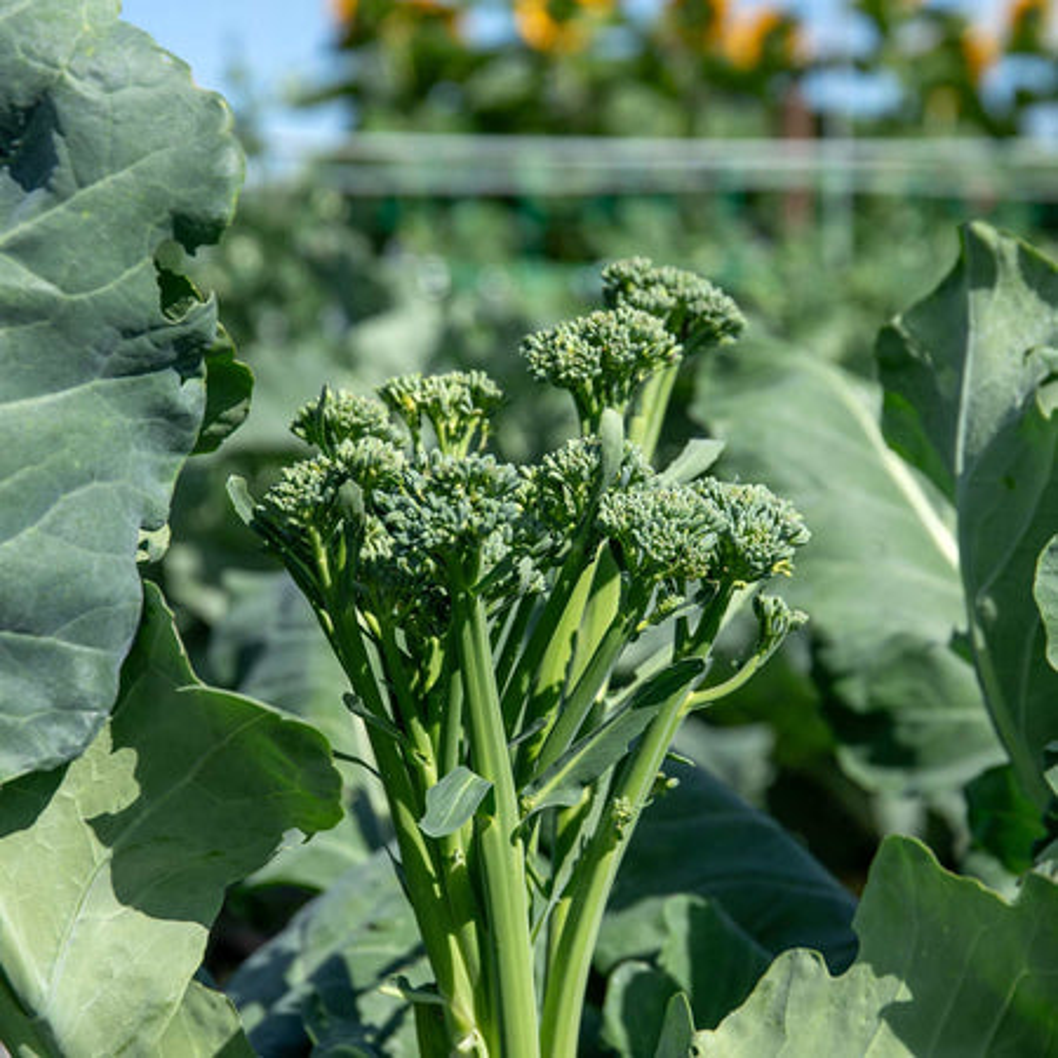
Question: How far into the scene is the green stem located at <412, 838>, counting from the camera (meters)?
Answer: About 0.578m.

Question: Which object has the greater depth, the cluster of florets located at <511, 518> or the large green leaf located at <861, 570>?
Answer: The large green leaf.

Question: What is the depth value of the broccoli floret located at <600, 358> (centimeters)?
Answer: About 59.1cm.

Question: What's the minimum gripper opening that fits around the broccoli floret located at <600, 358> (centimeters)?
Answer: About 3.7cm.

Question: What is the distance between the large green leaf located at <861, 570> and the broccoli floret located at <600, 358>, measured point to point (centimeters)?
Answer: About 31.1cm.

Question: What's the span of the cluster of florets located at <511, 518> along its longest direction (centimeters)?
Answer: About 12.9cm.

